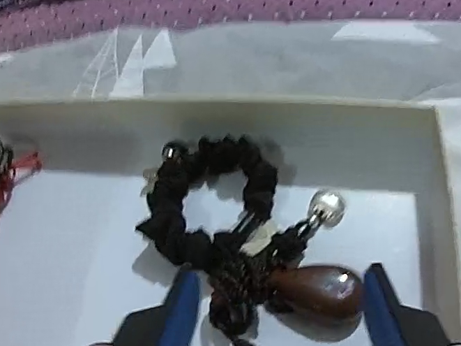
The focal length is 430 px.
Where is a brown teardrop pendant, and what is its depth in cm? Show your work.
Position in the image: (321, 293)
Endpoints: (314, 265), (314, 320)
Apparent size = 320 - 265 = 55 px
Actual size ~ 2.2 cm
Depth = focal length * actual size / apparent size = 430 * 2.2 / 55 = 17.2 cm
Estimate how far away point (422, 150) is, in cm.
18.9
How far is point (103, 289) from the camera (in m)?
0.180
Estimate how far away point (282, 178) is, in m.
0.207
